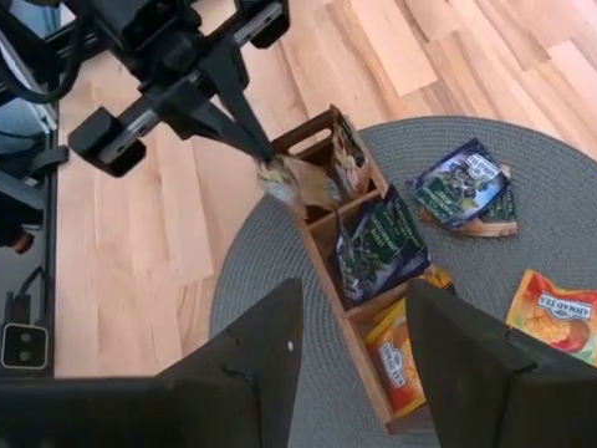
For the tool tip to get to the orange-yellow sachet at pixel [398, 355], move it 1.7 inches to the right, 4.8 inches down and 5.1 inches forward.
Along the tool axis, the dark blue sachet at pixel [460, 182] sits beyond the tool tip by 9.1 inches.
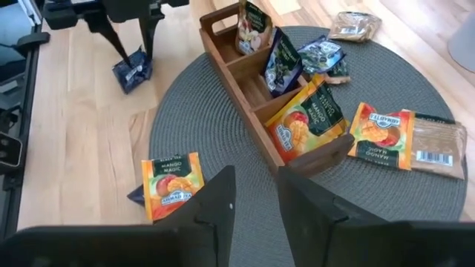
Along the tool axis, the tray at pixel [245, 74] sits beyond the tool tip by 9.2 inches.
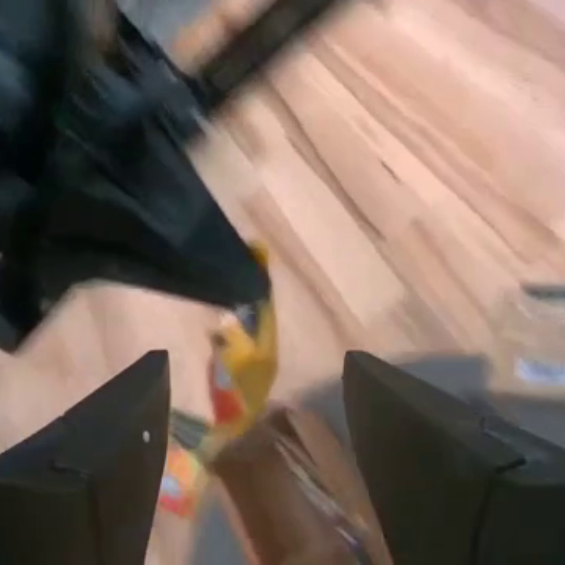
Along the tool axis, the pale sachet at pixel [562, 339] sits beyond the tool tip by 6.9 inches.
